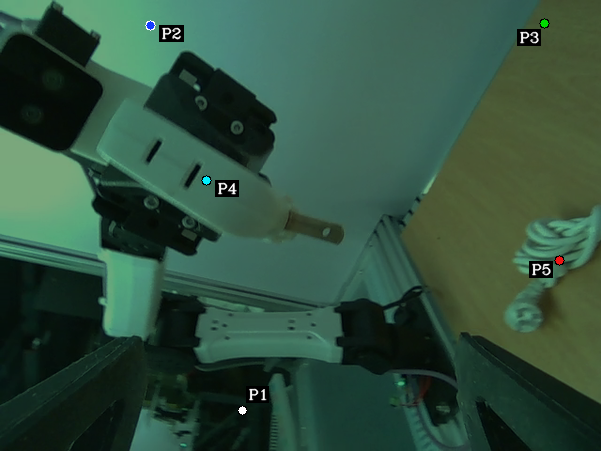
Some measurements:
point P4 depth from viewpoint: 0.09m
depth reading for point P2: 0.55m
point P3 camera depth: 0.49m
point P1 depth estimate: 3.66m
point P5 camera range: 0.37m
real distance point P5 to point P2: 0.61m
